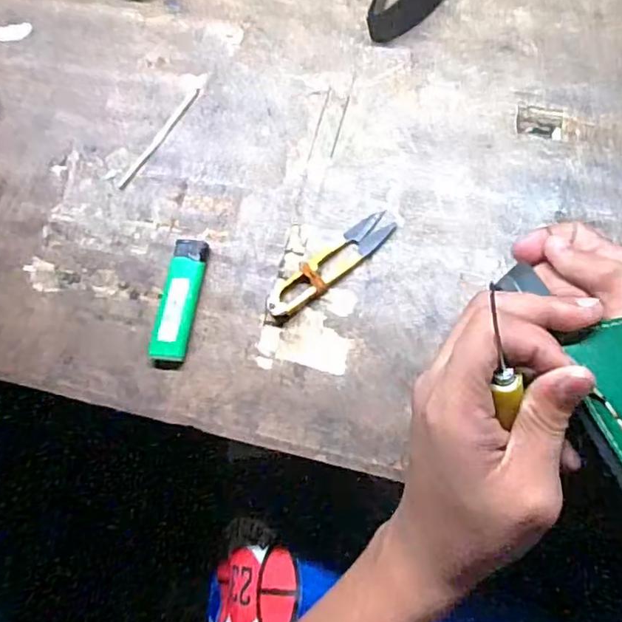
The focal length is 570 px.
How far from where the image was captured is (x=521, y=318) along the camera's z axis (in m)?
0.24

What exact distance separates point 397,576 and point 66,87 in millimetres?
430

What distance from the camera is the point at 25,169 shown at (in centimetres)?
45.1

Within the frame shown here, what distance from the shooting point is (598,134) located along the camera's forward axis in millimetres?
371

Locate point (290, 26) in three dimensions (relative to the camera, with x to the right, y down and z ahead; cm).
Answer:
(-1.7, -23.6, 44.5)

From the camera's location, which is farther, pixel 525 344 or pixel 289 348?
pixel 289 348

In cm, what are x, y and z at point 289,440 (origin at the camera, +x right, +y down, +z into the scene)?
(-1.0, 7.5, 36.5)

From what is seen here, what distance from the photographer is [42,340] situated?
41.1 centimetres

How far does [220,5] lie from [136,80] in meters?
0.10

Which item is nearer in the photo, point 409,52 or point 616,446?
point 616,446

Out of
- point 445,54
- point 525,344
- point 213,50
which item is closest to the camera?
point 525,344

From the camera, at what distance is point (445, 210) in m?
0.38

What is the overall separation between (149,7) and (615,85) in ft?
1.28

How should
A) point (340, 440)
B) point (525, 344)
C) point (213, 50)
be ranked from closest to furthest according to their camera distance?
point (525, 344)
point (340, 440)
point (213, 50)

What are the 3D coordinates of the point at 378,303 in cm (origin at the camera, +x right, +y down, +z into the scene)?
(4.6, -0.6, 37.4)

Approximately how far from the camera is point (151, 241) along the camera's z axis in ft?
1.38

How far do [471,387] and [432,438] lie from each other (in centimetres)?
2.8

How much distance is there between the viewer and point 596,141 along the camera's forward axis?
37.1 cm

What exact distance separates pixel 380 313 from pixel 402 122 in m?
0.15

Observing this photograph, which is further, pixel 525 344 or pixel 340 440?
pixel 340 440

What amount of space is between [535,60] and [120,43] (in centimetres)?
34.1

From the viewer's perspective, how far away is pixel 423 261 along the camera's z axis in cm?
37.7

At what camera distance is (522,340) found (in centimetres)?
23.3
